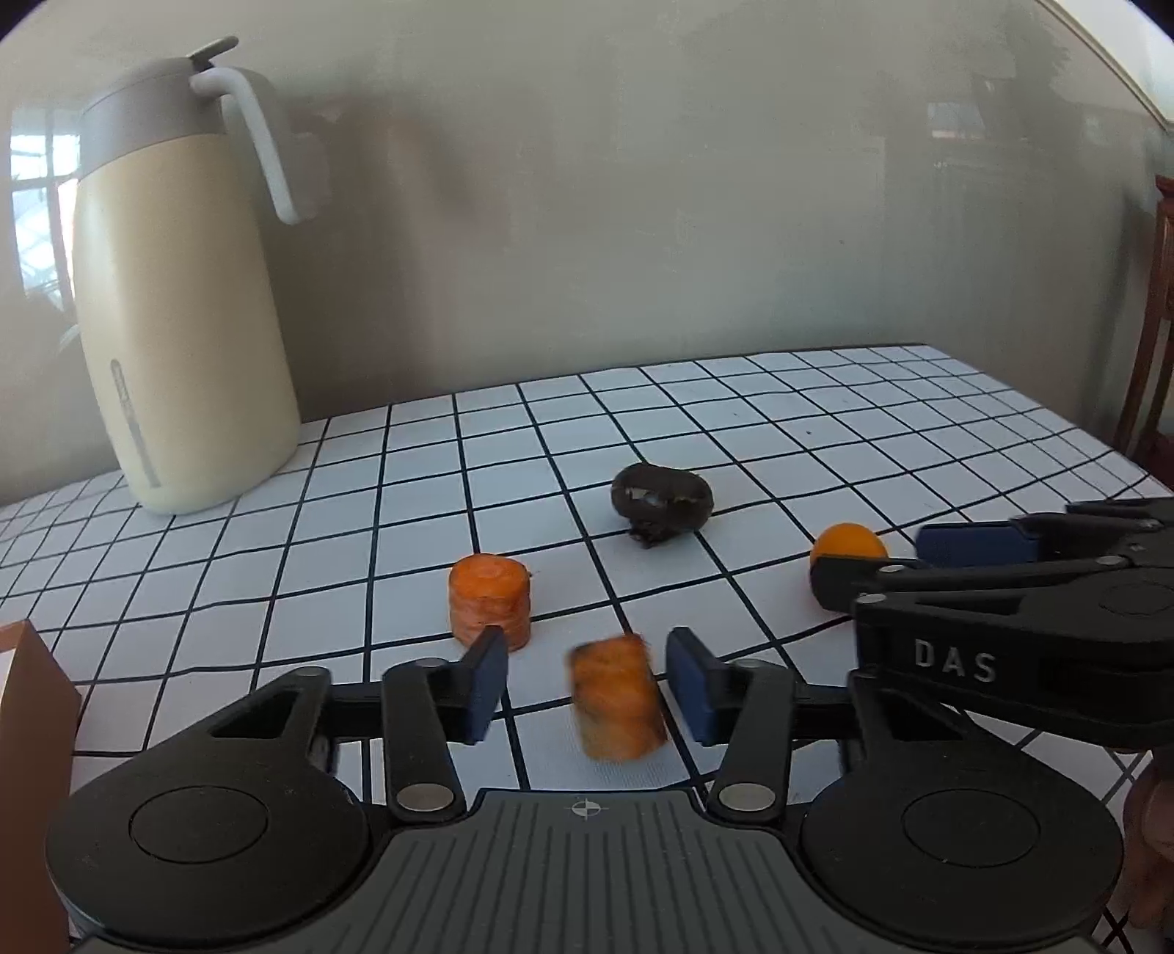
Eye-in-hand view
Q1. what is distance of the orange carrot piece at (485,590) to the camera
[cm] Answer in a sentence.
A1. The camera is 18.0 cm from the orange carrot piece at (485,590).

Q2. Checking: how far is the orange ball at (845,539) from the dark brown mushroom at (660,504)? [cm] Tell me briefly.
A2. 7.4 cm or so.

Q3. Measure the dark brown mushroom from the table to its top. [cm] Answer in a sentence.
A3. I'd say 3.1 cm.

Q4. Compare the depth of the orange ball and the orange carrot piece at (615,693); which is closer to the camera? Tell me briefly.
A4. The orange carrot piece.

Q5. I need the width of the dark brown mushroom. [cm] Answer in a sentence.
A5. I'd estimate 3.8 cm.

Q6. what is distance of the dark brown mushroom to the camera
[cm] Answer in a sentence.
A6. It's 21.8 cm away.

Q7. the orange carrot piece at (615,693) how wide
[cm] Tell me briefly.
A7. Probably around 2.1 cm.

